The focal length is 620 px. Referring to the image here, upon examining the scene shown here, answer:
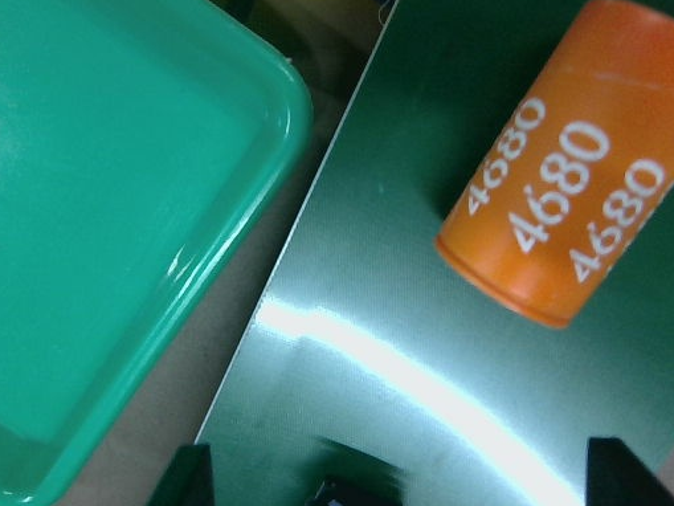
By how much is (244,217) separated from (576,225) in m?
0.14

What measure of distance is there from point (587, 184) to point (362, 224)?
0.07 meters

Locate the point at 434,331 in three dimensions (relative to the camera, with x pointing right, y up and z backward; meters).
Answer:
(0.033, -0.026, -0.208)

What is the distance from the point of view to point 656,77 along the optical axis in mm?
140

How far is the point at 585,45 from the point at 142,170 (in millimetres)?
189

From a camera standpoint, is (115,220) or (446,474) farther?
(115,220)

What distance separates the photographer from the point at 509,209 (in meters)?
0.16

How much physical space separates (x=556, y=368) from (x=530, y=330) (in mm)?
16

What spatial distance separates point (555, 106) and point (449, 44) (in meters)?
0.04

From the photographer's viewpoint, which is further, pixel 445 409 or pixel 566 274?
pixel 445 409

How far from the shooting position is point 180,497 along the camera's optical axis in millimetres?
123

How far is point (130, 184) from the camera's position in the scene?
271 millimetres

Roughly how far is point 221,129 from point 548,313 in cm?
16.1

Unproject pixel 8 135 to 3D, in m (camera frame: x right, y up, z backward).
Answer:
(-0.143, 0.051, -0.269)

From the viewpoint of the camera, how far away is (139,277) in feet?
0.93

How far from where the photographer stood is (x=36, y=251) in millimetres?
284

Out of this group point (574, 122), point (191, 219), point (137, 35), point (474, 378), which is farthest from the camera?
point (191, 219)

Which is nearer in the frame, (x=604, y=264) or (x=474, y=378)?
(x=604, y=264)

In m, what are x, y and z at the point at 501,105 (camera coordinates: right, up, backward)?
(0.050, 0.045, -0.186)

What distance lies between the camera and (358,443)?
0.22 metres

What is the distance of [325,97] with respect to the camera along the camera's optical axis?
25.8cm

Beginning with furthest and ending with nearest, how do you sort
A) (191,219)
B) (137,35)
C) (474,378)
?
(191,219) → (137,35) → (474,378)

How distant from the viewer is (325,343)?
213 mm
